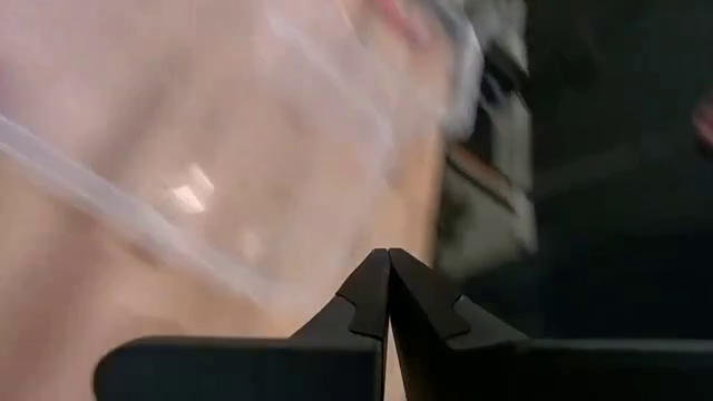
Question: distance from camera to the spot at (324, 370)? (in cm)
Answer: It's roughly 3.5 centimetres from the lens.

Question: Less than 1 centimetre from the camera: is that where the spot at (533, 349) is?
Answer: No

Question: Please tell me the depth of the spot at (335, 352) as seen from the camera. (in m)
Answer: 0.035 metres or so.

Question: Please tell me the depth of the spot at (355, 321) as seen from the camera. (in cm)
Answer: Estimated at 6.3 centimetres.

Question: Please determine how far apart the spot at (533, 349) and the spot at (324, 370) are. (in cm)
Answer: The distance is about 2.1 centimetres.

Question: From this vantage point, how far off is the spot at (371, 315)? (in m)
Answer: 0.065 metres.

